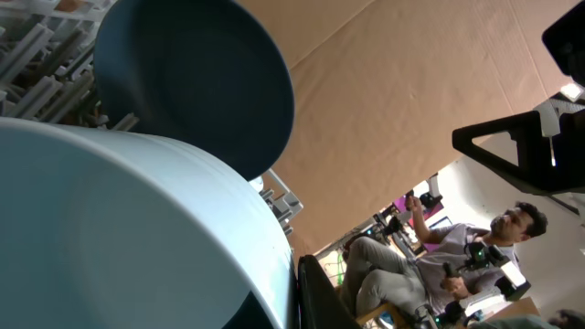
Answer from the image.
point (x=79, y=43) vs point (x=300, y=228) closest = point (x=79, y=43)
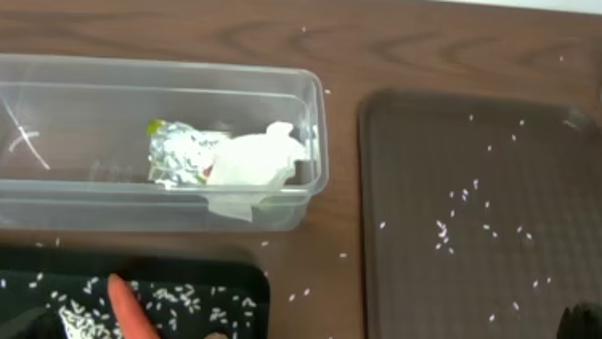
point (x=12, y=230) vs point (x=554, y=2) closest = point (x=12, y=230)
